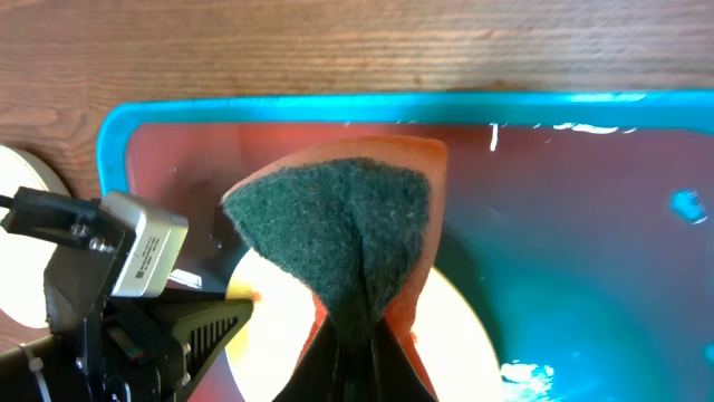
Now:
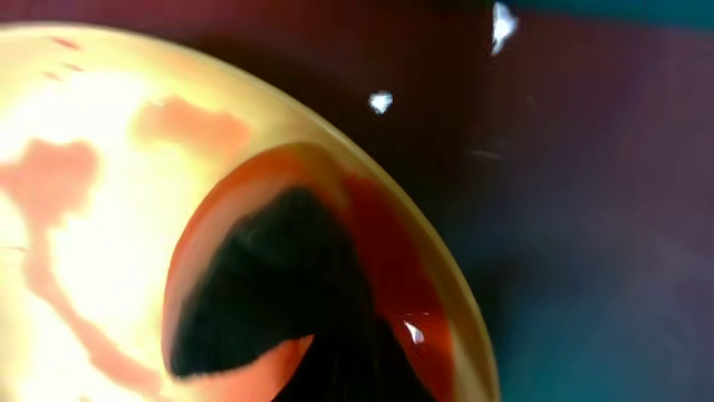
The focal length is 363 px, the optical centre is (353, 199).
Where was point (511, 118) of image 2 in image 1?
[520, 172]
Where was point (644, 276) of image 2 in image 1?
[607, 247]
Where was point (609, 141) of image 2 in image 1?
[570, 179]
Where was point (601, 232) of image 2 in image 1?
[577, 224]
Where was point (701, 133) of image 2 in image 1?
[613, 173]
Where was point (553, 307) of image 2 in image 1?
[561, 268]
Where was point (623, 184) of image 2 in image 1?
[582, 199]
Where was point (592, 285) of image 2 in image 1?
[580, 254]
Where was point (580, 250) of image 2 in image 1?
[568, 235]
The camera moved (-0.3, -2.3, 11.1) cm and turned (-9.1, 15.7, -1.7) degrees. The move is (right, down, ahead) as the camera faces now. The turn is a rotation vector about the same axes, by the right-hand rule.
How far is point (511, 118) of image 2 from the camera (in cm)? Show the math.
Match in image 1: (520, 172)
Lens distortion: small
With the camera's turn undone = (520, 172) rotated by (9.1, -15.7, 1.7) degrees = (414, 120)
Parallax in x = 414 − 511 = -97 px
Pixels from centre = 414 − 353 = 61 px
Depth = (focal length × move right − pixels from centre × move ahead) / parallax = (363 × (-0.3) − 61 × 11.1) / (-97) = (-108.9 − 677.1) / (-97) = -786 / (-97) = 8.1 cm
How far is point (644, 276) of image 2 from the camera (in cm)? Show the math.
Match in image 1: (607, 247)
Lens distortion: small
With the camera's turn undone = (607, 247) rotated by (9.1, -15.7, 1.7) degrees = (478, 191)
Parallax in x = 478 − 644 = -166 px
Pixels from centre = 478 − 353 = 125 px
Depth = (focal length × move right − pixels from centre × move ahead) / parallax = (363 × (-0.3) − 125 × 11.1) / (-166) = (-108.9 − 1387.5) / (-166) = -1496.4 / (-166) = 9.0 cm
